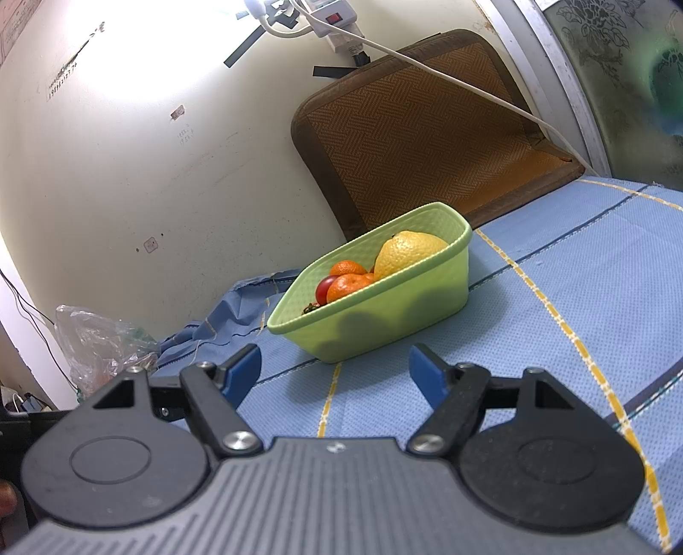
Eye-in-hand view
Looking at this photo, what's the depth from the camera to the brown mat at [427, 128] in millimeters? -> about 428 millimetres
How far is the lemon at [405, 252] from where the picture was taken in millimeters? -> about 216 millimetres
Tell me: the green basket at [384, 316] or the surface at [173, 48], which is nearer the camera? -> the green basket at [384, 316]
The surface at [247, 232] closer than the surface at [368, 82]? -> no
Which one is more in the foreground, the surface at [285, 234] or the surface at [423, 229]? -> the surface at [423, 229]
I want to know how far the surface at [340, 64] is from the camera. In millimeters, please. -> about 423 millimetres
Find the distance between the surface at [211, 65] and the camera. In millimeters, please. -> about 433 millimetres
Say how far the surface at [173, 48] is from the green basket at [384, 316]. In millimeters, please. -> about 589 millimetres
